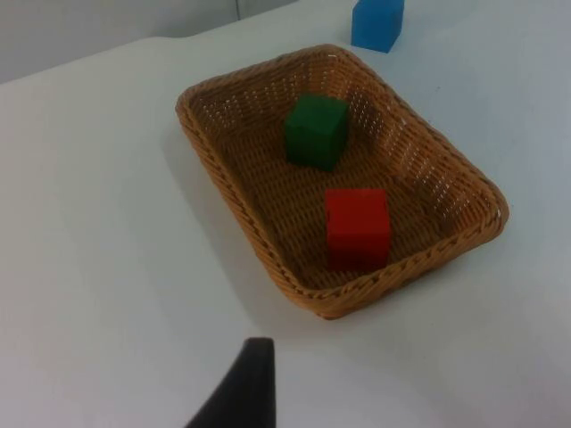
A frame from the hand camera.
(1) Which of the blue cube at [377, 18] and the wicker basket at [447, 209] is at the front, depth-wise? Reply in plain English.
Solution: Of the blue cube at [377, 18] and the wicker basket at [447, 209], the lower depth value goes to the wicker basket.
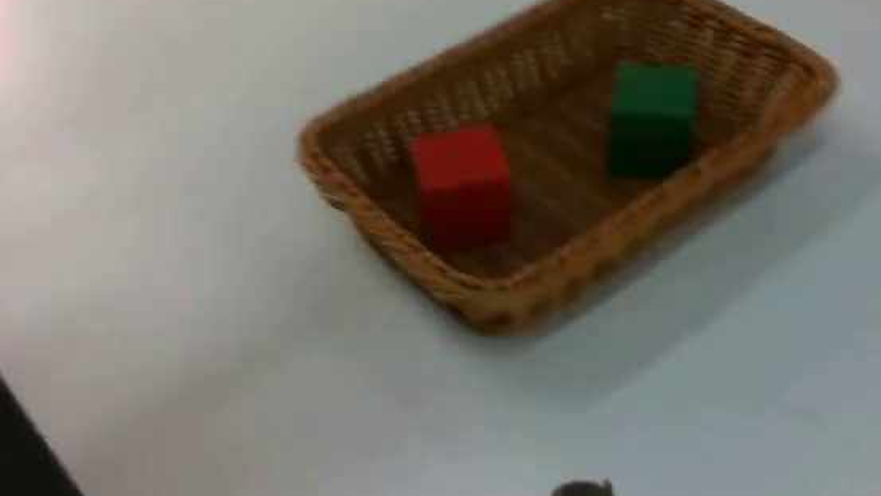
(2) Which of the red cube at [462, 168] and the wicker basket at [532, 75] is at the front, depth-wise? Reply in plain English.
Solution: Of the red cube at [462, 168] and the wicker basket at [532, 75], the lower depth value goes to the red cube.
